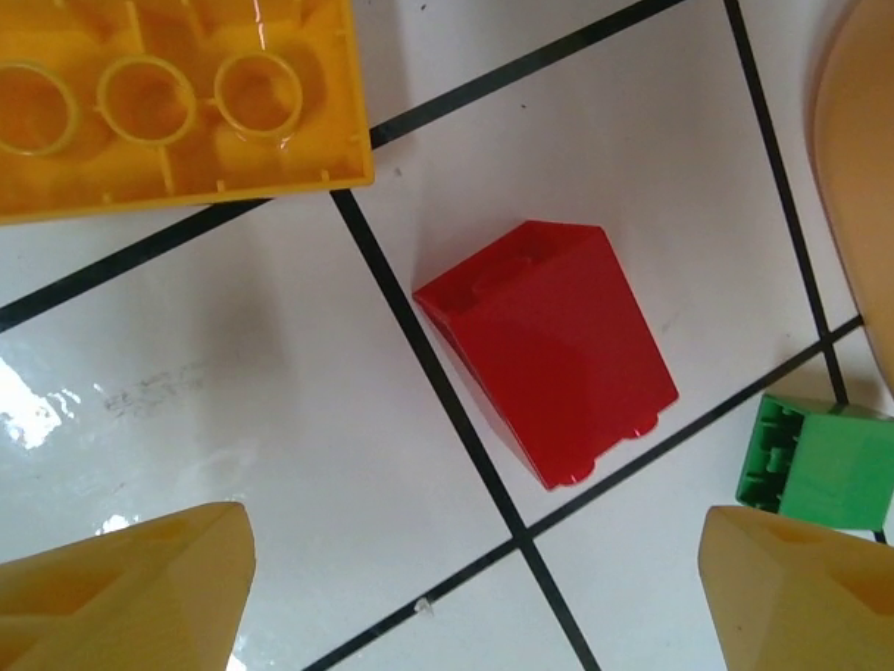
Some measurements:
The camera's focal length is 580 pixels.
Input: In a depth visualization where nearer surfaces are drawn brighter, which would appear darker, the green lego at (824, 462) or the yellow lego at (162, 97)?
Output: the green lego
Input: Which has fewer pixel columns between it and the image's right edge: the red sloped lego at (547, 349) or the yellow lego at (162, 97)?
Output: the red sloped lego
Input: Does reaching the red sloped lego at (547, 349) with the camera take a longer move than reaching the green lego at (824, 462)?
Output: no
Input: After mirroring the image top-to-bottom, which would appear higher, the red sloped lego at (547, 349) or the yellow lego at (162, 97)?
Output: the red sloped lego
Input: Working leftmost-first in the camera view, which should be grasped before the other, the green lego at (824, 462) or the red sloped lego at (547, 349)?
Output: the red sloped lego
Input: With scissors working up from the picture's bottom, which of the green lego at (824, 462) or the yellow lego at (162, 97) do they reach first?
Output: the green lego
